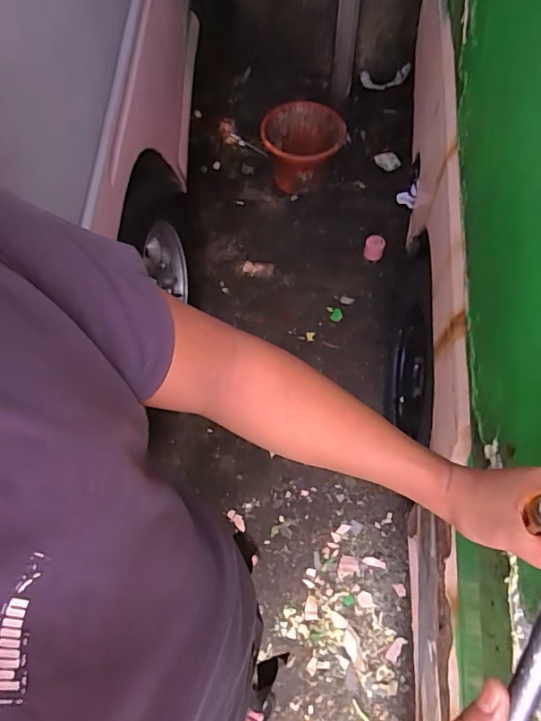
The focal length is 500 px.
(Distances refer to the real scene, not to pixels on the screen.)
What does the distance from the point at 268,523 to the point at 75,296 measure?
1.153 meters

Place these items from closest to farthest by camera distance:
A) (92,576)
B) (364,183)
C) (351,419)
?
(92,576) → (351,419) → (364,183)

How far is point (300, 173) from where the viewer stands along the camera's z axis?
1723 mm

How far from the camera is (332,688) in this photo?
1154 mm

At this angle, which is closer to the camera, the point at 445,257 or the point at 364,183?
the point at 445,257

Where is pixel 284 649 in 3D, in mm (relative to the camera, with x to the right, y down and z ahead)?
(35, 716, 1193)

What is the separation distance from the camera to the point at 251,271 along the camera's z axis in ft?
5.375

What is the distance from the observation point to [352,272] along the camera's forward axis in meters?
1.619

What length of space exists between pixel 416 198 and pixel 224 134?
1.004 metres

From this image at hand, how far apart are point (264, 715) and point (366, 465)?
41.70 inches

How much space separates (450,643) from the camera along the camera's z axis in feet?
2.257

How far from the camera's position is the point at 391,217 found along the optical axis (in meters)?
1.661

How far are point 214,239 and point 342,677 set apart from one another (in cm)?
131.5

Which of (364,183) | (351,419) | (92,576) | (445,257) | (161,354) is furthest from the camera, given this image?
(364,183)

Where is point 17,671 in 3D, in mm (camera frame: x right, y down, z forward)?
(-95, 117, 179)

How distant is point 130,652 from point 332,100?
6.208ft

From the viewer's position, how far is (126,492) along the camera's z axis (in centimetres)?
26.6

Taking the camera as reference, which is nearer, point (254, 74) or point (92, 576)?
point (92, 576)

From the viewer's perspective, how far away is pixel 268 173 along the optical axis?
5.858ft

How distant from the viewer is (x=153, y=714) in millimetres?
242

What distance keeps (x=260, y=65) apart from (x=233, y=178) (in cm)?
40.2

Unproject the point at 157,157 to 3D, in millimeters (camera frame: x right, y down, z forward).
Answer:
(-261, -464, 1184)

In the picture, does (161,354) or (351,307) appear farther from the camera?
(351,307)
